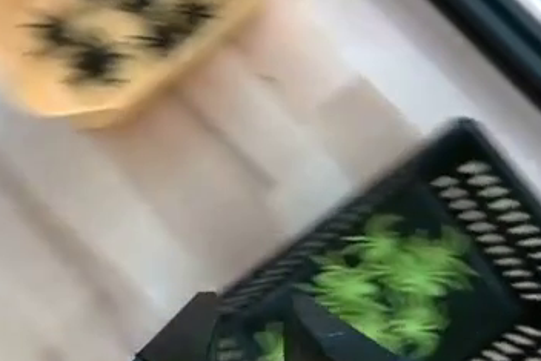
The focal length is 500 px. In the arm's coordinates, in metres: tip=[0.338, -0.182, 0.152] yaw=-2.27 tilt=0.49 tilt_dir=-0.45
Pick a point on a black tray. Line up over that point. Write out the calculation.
Black tray: at (540, 321)
Where the gripper would land: (271, 307)
Error right in the image ≈ 0.127 m
Error up in the image ≈ -0.006 m
Image right, in the arm's axes = (cos(yaw), sin(yaw)) = (cos(-2.27), sin(-2.27)) = (-0.644, -0.765)
Image up, in the arm's axes = (-sin(yaw), cos(yaw)) = (0.765, -0.644)
Move = error right × image right + error up × image up = 0.127 × (-0.644, -0.765) + (-0.006) × (0.765, -0.644) = (-0.086, -0.093) m
New position = tip + move = (0.338, -0.182) + (-0.086, -0.093) = (0.252, -0.275) m
Distance to move = √((-0.086)² + (-0.093)²) = 0.127 m
Lined up before the move (within 0.02 m)? 0.127 ≥ 0.02, so no
